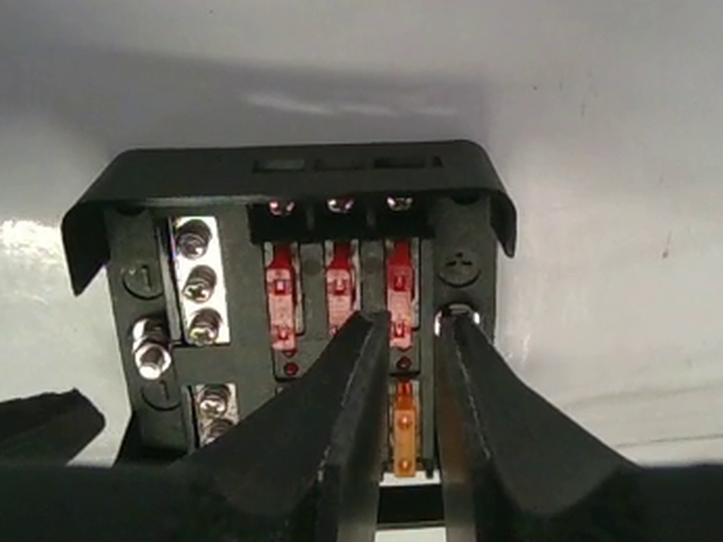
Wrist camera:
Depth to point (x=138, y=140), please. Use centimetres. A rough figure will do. 19 cm
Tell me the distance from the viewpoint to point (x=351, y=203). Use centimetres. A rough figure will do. 17 cm
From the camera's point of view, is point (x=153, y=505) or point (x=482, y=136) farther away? point (x=482, y=136)
